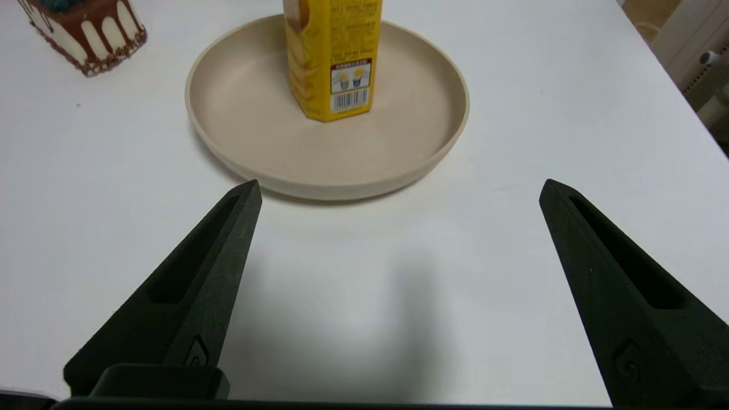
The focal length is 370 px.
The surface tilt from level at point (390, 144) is 4 deg.
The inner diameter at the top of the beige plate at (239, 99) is 20.7 cm.
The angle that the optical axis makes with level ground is 52 deg.
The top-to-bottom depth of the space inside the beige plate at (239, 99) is 3.0 cm.
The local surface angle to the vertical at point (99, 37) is 4 deg.
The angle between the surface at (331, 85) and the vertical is 2 deg.
